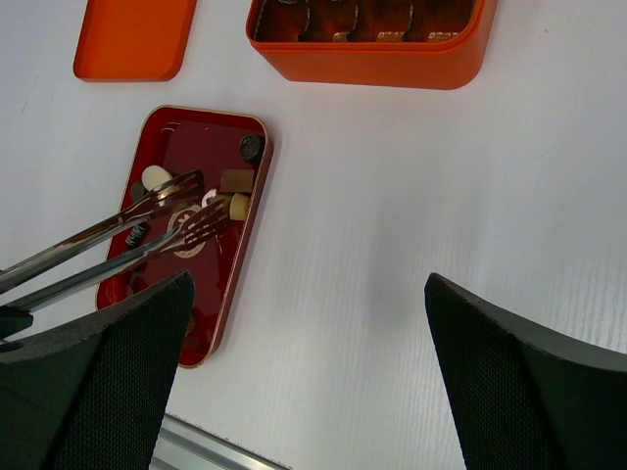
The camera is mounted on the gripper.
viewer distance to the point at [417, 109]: 11.9 in
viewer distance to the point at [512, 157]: 10.5 in
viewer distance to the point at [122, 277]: 15.9 in
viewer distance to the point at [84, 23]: 19.6 in
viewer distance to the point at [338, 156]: 12.9 in
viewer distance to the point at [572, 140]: 10.0 in
